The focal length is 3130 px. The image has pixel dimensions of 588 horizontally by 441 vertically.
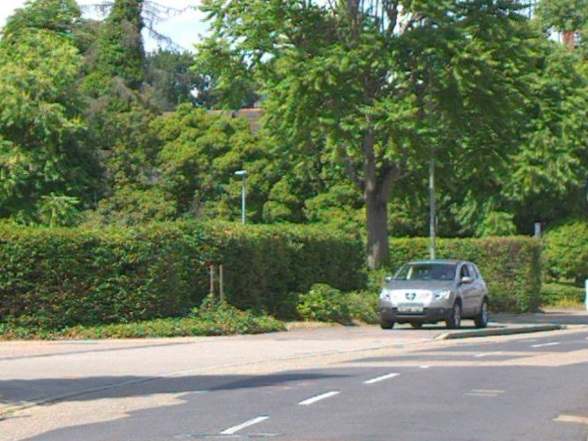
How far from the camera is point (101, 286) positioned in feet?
218

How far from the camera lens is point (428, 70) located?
261 feet

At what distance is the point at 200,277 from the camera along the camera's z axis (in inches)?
2673

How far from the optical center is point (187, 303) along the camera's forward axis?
67.6 meters

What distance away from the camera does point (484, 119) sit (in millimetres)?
80160

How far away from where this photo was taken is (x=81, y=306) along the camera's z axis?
66161 millimetres

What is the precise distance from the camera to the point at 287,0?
79.4m
